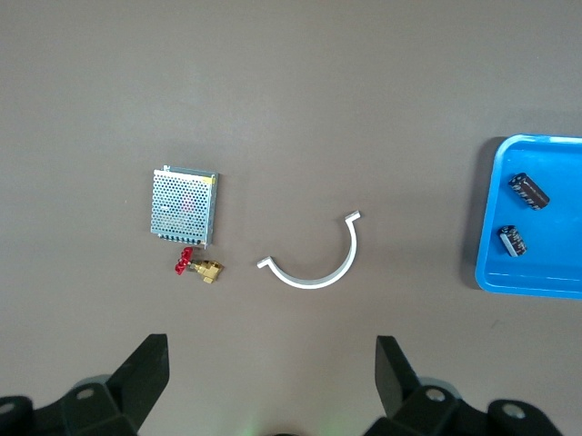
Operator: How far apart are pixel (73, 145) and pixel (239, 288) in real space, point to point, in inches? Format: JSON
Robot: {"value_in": 15.4}
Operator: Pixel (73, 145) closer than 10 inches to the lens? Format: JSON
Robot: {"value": false}
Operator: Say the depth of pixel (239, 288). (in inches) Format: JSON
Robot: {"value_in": 25.8}
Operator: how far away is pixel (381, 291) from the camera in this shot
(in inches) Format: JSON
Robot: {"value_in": 25.1}
